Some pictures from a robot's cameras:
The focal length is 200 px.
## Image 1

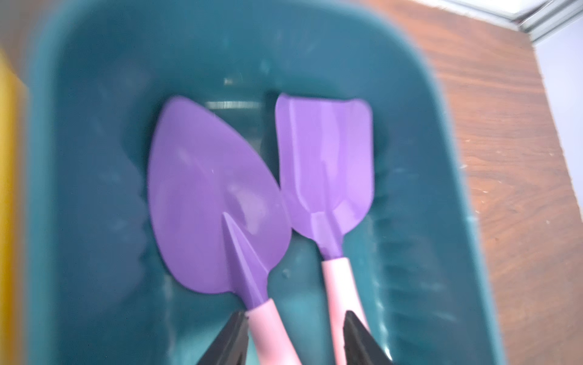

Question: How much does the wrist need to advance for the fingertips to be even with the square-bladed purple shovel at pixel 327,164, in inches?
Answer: 2.5 in

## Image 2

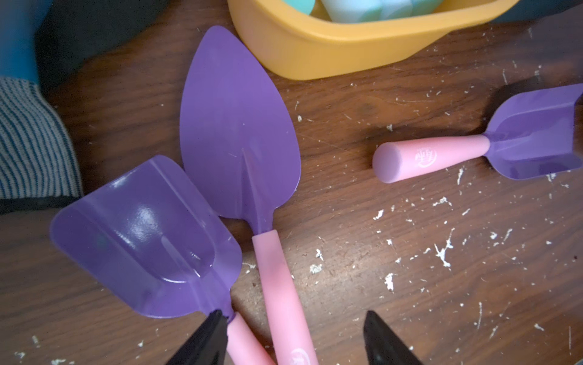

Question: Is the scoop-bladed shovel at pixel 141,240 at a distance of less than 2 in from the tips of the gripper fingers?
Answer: No

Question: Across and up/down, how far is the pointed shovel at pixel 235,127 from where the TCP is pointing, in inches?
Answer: Left by 1.4 in, up by 2.7 in

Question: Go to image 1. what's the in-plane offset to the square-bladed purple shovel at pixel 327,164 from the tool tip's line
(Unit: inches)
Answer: Right by 0.9 in, up by 1.8 in

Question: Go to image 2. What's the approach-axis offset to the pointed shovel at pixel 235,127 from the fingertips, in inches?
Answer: 2.7 in

